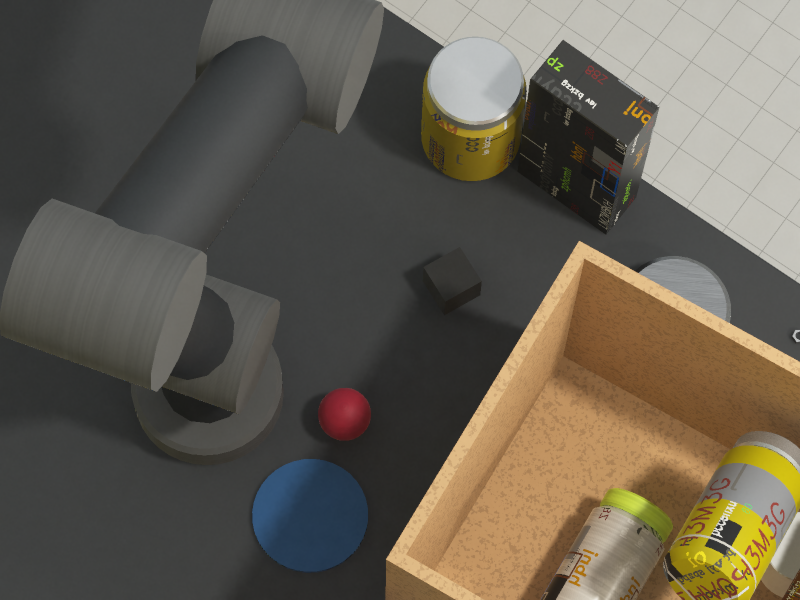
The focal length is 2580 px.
The depth of the coaster at (310, 515) is 1.9 m.
The depth of the ball at (344, 414) is 1.9 m.
The depth of the jar at (612, 550) is 1.9 m.
The depth of the box at (585, 136) is 1.9 m.
The depth of the point at (671, 282) is 2.0 m.
The depth of the point at (556, 177) is 2.0 m.
Between the box at (585, 136) and the ball at (344, 414), the distance is 0.3 m.
The scene depth at the point at (746, 599) is 1.7 m.
